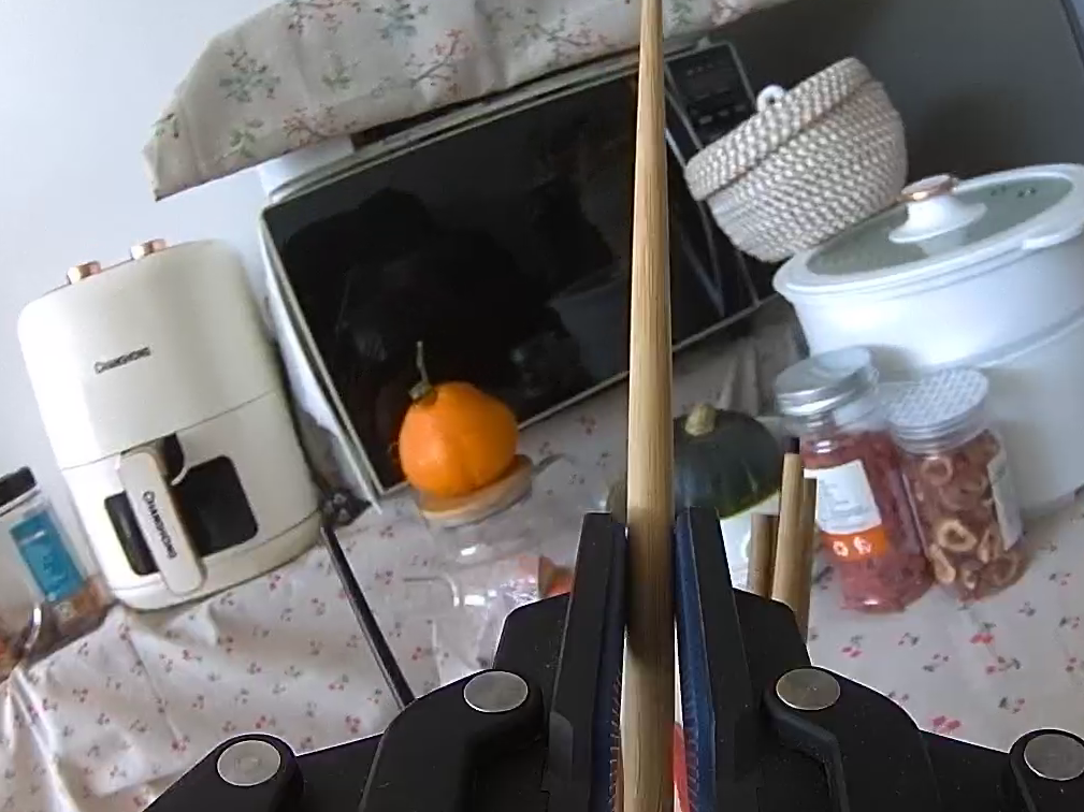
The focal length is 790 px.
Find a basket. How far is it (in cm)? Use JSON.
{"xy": [805, 169], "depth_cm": 53.0}
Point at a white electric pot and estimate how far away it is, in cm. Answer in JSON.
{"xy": [1001, 276], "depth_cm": 39.3}
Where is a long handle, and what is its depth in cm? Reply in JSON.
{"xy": [649, 654], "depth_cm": 9.9}
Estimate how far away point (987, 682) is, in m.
0.329
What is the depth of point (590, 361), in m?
0.667
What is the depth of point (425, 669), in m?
0.613
